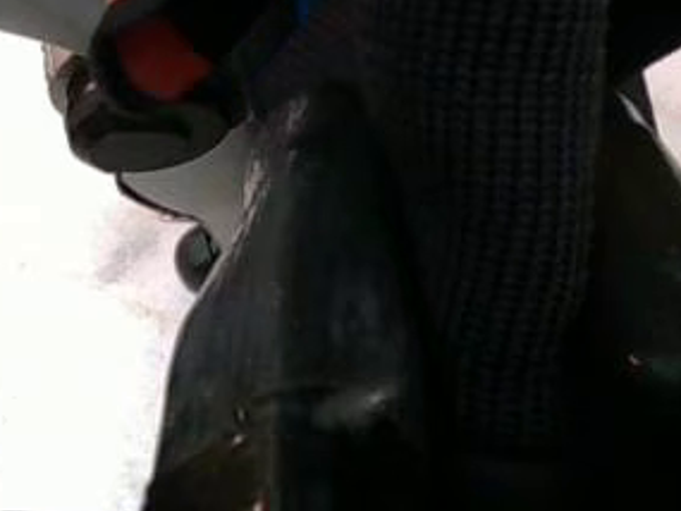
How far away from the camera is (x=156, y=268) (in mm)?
820

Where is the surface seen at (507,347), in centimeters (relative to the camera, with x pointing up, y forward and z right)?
(-0.6, 6.3, 1.1)

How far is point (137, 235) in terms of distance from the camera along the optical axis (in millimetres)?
828

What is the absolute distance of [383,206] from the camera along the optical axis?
64mm

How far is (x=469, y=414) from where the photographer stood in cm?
6.3

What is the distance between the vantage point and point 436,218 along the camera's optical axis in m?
0.063

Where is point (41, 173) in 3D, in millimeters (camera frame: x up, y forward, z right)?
(74, 853, -261)

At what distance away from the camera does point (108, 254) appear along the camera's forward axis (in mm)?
828

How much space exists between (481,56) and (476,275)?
1.4 cm

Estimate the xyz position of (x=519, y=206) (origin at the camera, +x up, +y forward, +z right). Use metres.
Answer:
(0.003, 0.061, 0.011)

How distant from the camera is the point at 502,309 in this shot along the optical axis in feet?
0.205

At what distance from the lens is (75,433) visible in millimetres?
800

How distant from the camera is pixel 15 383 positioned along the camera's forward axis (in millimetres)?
817

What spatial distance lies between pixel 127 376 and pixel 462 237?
0.772m
